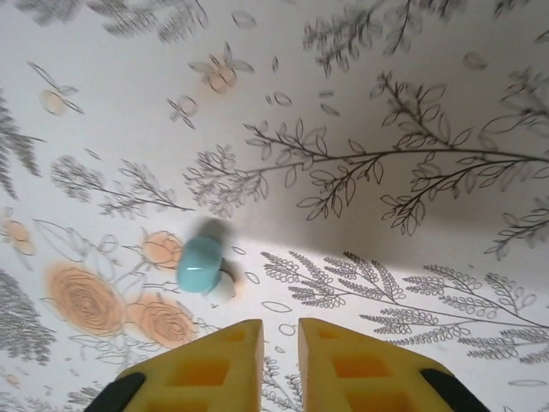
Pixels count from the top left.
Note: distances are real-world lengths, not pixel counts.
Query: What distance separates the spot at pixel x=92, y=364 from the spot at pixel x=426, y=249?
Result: 174 mm.
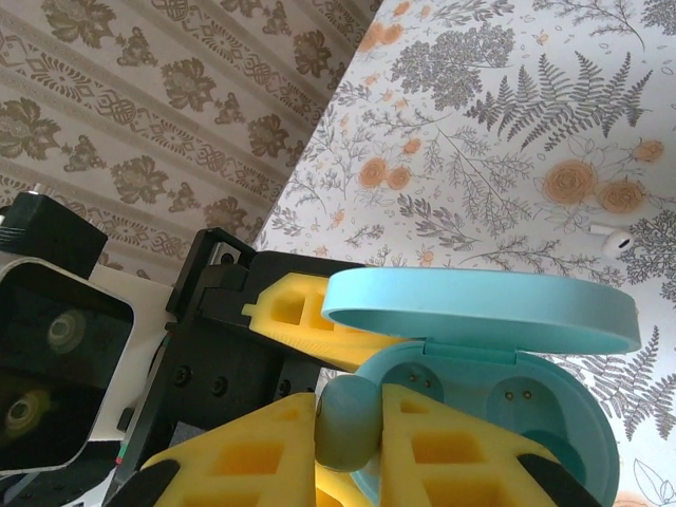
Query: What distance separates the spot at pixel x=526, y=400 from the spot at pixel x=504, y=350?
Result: 12 mm.
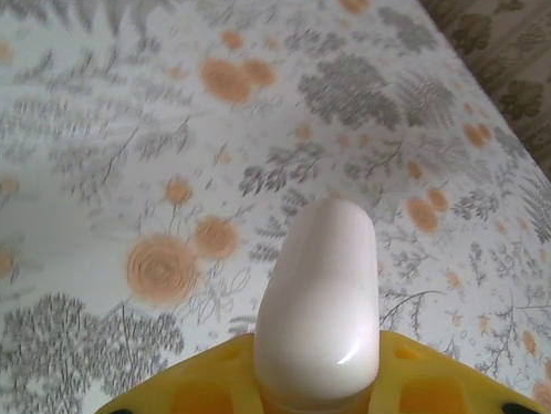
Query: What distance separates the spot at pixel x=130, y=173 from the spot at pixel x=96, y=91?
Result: 63 mm.
